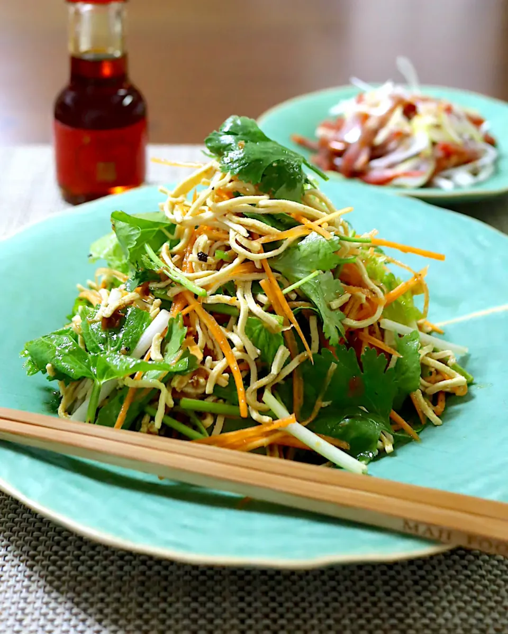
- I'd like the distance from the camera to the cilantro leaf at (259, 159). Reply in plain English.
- The distance between the lens and the cilantro leaf at (259, 159) is 0.369 m.
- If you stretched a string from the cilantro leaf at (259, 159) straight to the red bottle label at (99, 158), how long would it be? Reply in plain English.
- distance from the cilantro leaf at (259, 159) to the red bottle label at (99, 158) is roughly 0.172 m
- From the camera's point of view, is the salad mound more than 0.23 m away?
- Yes
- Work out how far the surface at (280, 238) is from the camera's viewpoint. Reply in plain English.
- Relative to the camera, the surface at (280, 238) sits at a depth of 0.365 m.
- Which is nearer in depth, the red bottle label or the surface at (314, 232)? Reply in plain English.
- Looking at the red bottle label and the surface at (314, 232), what sits nearer the lens is the surface at (314, 232).
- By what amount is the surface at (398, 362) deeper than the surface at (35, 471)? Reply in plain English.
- The depth of the surface at (398, 362) exceeds that of the surface at (35, 471) by 0.057 m.
